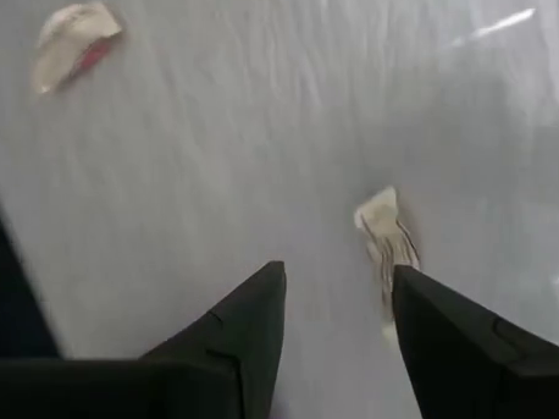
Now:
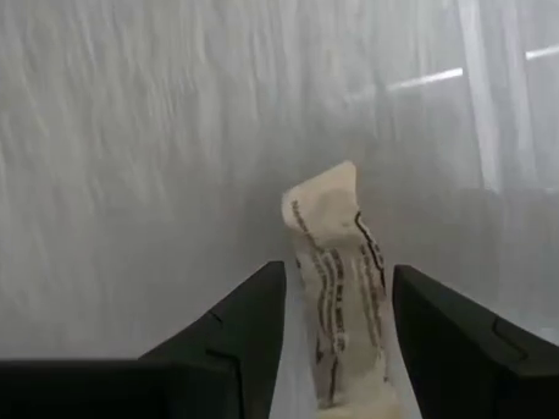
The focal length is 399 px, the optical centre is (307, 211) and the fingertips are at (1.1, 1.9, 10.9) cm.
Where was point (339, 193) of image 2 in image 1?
[387, 207]
